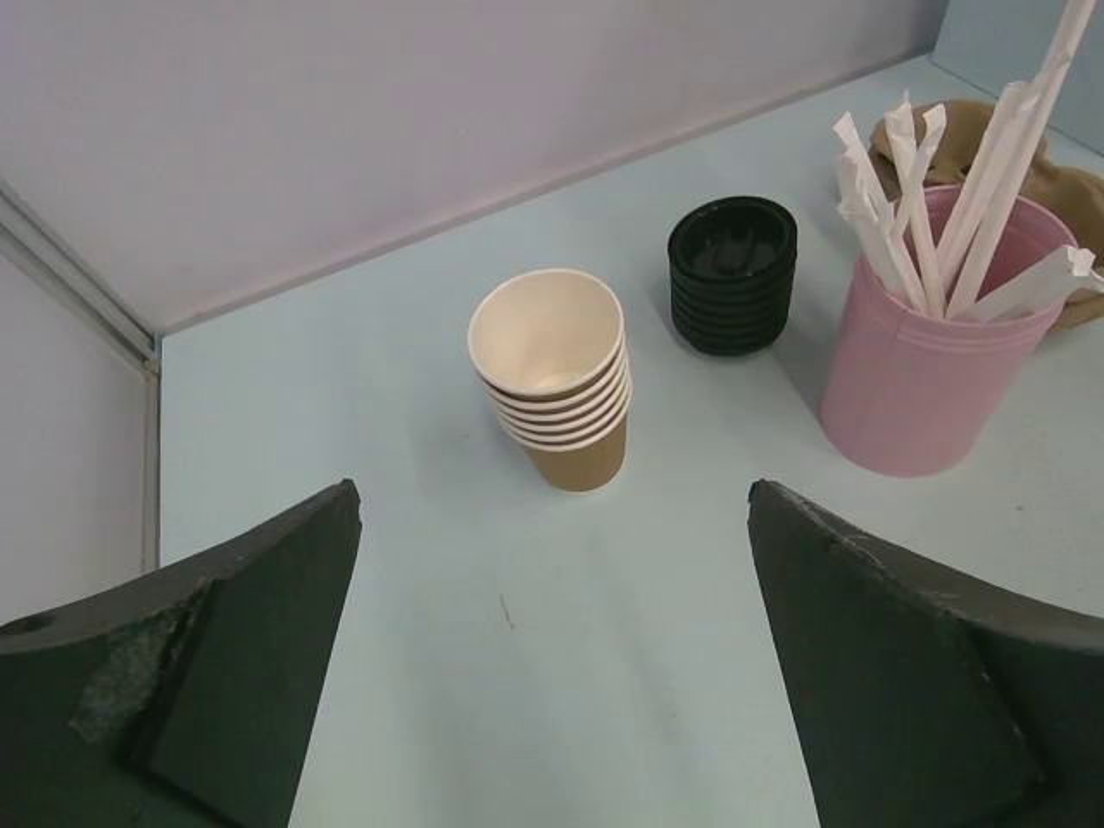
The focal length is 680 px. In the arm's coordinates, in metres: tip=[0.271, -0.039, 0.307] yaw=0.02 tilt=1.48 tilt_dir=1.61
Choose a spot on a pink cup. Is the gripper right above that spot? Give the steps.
Pink cup: at (918, 383)
Spot straight below the gripper: (648, 731)
Error right in the picture ~ 0.169 m
Error up in the picture ~ 0.155 m
Picture right, in the arm's axes = (cos(yaw), sin(yaw)) = (cos(0.02), sin(0.02)) = (1.000, 0.020)
Picture up, in the arm's axes = (-sin(yaw), cos(yaw)) = (-0.020, 1.000)
Move = error right * picture right + error up * picture up = 0.169 * (1.000, 0.020) + 0.155 * (-0.020, 1.000) = (0.166, 0.158) m
New position = tip + move = (0.271, -0.039) + (0.166, 0.158) = (0.437, 0.119) m
Distance to move = sqrt(0.166**2 + 0.158**2) = 0.229 m
Lined up (within 0.02 m)? 0.229 >= 0.02, so no
